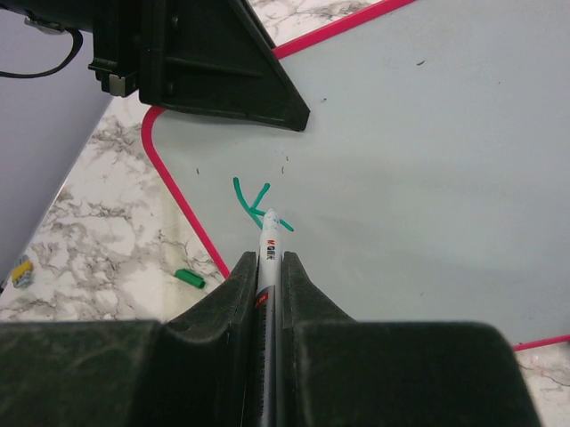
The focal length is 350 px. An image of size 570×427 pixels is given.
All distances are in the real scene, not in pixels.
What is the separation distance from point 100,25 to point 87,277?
0.441 meters

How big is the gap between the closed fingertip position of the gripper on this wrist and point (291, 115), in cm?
8.7

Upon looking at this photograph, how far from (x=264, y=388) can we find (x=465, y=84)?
0.184 meters

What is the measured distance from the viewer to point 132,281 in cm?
46.7

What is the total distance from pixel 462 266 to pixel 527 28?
0.155 m

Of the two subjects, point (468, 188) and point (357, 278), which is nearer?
point (468, 188)

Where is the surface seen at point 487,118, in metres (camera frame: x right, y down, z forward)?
(0.114, -0.055, 0.198)

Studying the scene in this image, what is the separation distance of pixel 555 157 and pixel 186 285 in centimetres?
38.7

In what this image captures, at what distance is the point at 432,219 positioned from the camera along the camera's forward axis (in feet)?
0.775

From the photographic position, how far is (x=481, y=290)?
0.864 feet

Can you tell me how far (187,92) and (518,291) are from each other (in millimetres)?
271

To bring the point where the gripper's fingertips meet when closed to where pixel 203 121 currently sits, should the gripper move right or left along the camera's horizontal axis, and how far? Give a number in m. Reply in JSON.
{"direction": "left", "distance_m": 0.043}

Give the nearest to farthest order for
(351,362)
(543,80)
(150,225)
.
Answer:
1. (351,362)
2. (543,80)
3. (150,225)

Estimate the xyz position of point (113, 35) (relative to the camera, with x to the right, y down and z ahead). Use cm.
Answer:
(-7.4, -7.7, 14.7)

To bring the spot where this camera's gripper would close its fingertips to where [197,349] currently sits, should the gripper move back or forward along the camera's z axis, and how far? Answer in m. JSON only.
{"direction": "back", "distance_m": 0.105}

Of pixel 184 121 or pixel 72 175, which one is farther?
pixel 72 175

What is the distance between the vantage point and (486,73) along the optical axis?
0.184 metres

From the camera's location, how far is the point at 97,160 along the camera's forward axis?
0.591 m

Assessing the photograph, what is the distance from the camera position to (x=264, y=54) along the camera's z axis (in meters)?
0.173

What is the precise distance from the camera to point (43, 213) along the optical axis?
0.622m

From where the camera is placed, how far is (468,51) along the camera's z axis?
178mm

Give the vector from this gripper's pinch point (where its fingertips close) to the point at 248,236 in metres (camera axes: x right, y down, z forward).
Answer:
(-0.021, -0.005, 0.095)

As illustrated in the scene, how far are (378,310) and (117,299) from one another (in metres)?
0.358

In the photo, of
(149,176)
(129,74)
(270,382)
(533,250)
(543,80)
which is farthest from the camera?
(149,176)

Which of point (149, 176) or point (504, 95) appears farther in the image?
point (149, 176)

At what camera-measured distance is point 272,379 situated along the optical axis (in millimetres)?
87

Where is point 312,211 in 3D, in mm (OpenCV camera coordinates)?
(16, -3, 234)
